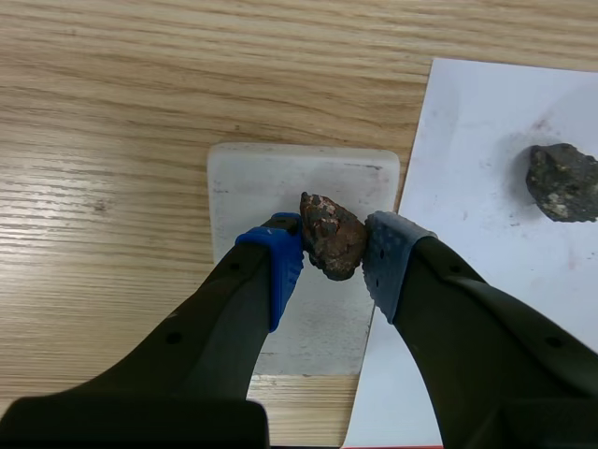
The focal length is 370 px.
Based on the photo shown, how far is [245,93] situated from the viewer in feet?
0.380

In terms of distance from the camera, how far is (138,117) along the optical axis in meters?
0.118

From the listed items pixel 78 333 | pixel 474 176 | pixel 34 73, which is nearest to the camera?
pixel 34 73

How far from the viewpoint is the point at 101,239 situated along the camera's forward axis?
0.457 ft

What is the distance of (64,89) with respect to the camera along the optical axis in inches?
4.45

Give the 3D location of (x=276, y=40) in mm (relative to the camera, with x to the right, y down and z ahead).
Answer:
(-8, -57, 109)

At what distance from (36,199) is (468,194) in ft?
0.515

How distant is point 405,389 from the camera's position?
18.9 centimetres

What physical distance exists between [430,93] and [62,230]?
0.140 metres

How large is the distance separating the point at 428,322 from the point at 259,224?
0.198ft

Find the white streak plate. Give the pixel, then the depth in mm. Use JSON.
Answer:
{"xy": [281, 187], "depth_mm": 117}

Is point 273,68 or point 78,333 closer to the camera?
point 273,68

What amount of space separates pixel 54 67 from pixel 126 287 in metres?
0.083

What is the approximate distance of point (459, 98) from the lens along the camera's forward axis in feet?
0.392

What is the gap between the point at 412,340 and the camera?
0.370 feet

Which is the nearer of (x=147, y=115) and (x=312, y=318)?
(x=147, y=115)

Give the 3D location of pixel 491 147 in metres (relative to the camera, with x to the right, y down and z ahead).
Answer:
(0.066, -0.029, 0.128)

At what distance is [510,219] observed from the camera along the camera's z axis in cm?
14.2

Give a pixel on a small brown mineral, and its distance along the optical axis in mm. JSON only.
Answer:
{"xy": [332, 237], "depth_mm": 127}
